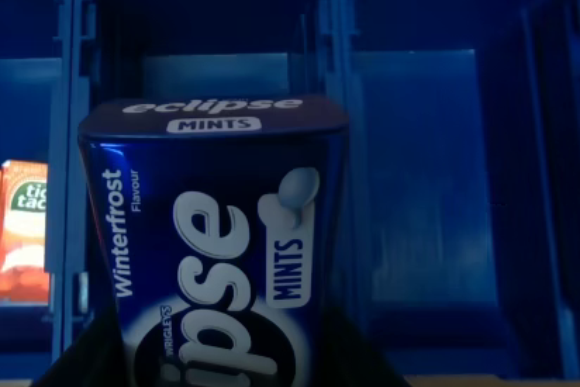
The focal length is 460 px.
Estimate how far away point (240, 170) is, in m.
0.062
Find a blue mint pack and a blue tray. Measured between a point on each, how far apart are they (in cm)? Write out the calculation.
Blue mint pack: pixel (216, 170), depth ≈ 6.2 cm
Blue tray: pixel (456, 47), depth ≈ 24.7 cm
Difference across the image ≈ 13.7 cm
Depth difference = 24.7 - 6.2 = 18.5 cm
Straight-line distance = √(difference across the image² + depth difference²) = √(13.7² + 18.5²) = 23.0 cm
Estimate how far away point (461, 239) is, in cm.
23.7
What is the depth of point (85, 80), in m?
0.167
